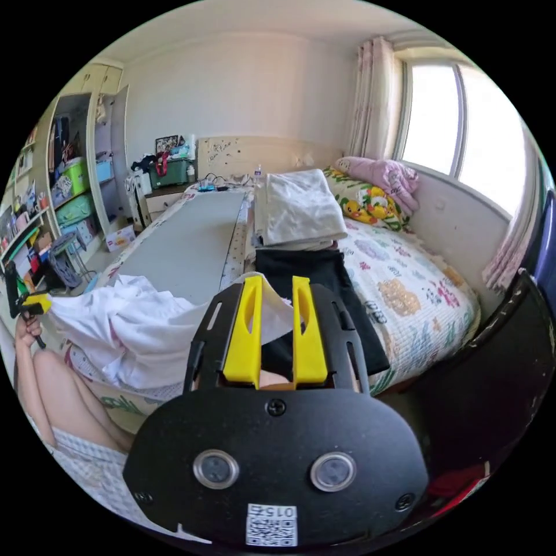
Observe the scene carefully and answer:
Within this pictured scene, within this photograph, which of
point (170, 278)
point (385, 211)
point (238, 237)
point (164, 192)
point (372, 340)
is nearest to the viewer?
point (372, 340)

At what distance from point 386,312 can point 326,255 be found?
1.624ft

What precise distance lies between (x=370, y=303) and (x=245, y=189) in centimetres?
323.6

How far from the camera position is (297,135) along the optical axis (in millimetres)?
3444

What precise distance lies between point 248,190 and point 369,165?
239.2 centimetres

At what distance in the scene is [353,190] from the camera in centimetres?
214.5

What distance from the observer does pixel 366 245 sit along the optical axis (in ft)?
4.913

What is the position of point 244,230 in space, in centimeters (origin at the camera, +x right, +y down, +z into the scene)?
(-33.4, -50.4, 147.4)

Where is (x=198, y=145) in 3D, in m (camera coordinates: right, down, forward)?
(-2.128, -3.603, 3.043)

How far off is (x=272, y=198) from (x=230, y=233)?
541 mm

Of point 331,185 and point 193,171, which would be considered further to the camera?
point 193,171

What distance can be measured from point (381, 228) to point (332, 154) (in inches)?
141.71

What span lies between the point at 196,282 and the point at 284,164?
14.694ft

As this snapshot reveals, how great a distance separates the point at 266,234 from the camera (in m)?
0.978

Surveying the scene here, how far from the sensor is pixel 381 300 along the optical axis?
89.2 cm

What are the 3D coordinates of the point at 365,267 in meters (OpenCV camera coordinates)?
(0.660, -0.129, 1.171)

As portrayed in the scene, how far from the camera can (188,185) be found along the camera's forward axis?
3200 millimetres

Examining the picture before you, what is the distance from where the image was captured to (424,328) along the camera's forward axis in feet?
2.370

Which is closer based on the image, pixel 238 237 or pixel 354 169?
pixel 238 237

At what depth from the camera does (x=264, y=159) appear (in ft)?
12.085

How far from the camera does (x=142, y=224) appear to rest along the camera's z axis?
10.383 ft

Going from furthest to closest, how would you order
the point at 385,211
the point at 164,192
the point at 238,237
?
the point at 164,192 → the point at 385,211 → the point at 238,237
